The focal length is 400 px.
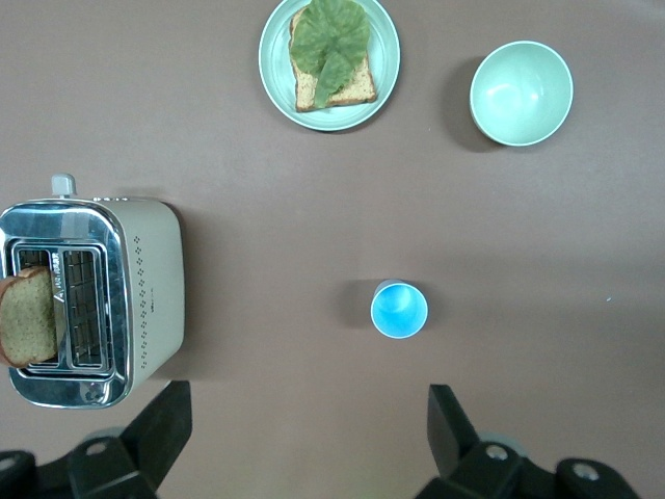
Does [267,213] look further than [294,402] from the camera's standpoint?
No

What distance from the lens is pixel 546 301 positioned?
62.3cm

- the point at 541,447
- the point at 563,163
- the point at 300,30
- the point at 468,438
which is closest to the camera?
the point at 468,438

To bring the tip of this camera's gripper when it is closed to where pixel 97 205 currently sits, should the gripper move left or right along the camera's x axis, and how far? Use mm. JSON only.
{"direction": "left", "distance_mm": 260}

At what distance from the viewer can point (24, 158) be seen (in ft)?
2.02

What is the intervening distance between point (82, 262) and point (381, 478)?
0.56 meters

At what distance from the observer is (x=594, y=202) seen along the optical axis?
600mm

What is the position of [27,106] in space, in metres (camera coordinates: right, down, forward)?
(-0.467, -0.223, 0.605)

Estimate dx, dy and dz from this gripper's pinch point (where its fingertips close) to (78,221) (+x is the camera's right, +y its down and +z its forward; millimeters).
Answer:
(-277, -98, 282)

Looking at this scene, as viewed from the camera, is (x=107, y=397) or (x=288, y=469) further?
(x=288, y=469)

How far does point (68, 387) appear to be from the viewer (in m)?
0.48

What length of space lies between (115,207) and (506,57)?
543mm

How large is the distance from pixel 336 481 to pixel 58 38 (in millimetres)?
817

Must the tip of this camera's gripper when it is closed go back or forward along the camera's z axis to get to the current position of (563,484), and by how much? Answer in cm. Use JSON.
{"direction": "back", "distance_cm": 7.1}

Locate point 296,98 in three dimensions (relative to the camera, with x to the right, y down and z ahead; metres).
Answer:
(-0.056, -0.224, 0.577)

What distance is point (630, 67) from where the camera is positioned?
1.881ft

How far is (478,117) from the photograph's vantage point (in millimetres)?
563

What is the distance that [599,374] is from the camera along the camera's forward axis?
0.64 m

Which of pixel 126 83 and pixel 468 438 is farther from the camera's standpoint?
pixel 126 83

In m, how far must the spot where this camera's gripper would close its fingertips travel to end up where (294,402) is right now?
0.53

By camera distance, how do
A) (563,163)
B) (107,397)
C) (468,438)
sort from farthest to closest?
(563,163) → (107,397) → (468,438)

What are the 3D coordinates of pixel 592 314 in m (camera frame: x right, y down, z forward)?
(0.401, 0.094, 0.623)

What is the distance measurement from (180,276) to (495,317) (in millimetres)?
488

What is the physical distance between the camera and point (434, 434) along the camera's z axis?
0.14 metres

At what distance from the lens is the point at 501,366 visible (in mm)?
639

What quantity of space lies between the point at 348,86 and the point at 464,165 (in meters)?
0.21

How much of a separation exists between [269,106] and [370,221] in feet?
0.75
